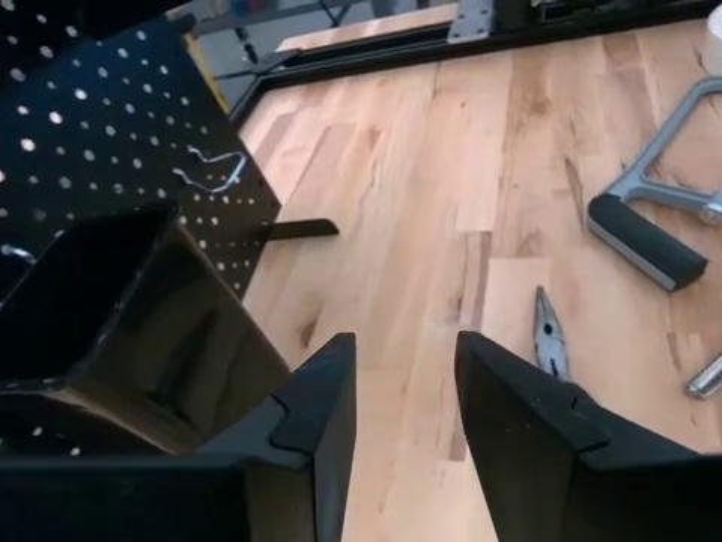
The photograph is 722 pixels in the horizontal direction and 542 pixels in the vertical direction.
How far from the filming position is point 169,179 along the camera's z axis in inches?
13.48

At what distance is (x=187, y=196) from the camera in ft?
1.184

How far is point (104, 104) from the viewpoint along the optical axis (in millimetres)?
296

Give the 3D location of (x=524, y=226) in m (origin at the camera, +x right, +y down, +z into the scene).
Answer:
(0.136, -0.037, 0.404)

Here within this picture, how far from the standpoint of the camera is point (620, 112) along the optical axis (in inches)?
18.43

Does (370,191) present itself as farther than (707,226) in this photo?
Yes

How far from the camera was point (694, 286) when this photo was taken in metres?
0.322

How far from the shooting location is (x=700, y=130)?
0.421 m

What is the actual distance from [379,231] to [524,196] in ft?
0.432

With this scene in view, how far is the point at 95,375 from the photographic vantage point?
16.3 centimetres

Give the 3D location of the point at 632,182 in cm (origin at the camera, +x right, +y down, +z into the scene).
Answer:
(21.8, -7.1, 38.7)

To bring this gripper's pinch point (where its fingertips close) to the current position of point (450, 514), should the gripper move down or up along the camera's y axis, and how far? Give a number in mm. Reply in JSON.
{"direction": "down", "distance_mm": 117}

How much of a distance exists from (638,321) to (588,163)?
0.571 feet

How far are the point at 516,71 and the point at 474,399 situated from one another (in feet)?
1.871

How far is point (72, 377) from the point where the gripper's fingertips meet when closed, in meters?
0.116

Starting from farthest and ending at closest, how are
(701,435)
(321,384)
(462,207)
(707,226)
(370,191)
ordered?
(370,191) → (462,207) → (707,226) → (701,435) → (321,384)

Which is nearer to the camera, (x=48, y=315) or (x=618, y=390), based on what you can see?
(x=48, y=315)

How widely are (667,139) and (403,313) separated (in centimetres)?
27.8

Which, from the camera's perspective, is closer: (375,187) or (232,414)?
(232,414)

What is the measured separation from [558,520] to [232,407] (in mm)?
208

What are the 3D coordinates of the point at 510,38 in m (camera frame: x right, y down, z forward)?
(0.186, -0.289, 0.604)

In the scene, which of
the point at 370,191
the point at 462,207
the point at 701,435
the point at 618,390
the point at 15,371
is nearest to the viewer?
the point at 15,371

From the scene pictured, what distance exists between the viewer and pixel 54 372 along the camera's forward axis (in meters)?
0.229

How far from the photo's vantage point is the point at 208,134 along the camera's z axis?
385mm

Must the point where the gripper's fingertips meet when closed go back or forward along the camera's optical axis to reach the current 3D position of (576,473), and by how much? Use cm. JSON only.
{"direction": "back", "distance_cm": 5.1}

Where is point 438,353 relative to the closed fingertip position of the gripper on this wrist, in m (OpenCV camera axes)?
(0.044, 0.038, 0.237)

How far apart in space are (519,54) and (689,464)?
0.648 metres
